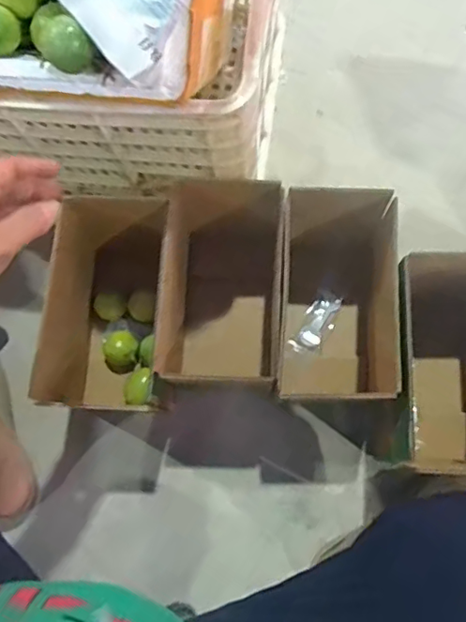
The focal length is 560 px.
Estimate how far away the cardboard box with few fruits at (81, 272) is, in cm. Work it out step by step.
Edges: (108, 197), (86, 408)
Physical size ≈ 27.5 cm
Size in pixels = √((108 − 86)² + (408 − 197)²) = 212 px
Depth = focal length × physical size / size in pixels = 560 × 27.5 / 212 = 72.6 cm
